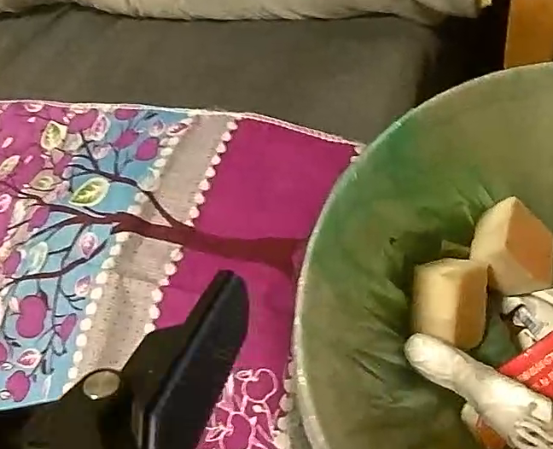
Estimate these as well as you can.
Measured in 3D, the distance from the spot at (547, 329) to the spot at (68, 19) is 0.485 metres.
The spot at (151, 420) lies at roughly 0.078 metres from the camera.
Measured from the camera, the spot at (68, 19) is 0.462 metres away.
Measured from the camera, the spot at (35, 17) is 0.491 metres away.
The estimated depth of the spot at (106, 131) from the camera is 0.349 metres.
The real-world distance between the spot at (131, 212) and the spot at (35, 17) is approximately 0.334 metres.
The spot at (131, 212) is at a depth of 0.298 metres.
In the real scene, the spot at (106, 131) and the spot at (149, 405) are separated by 0.300 metres, point to point.
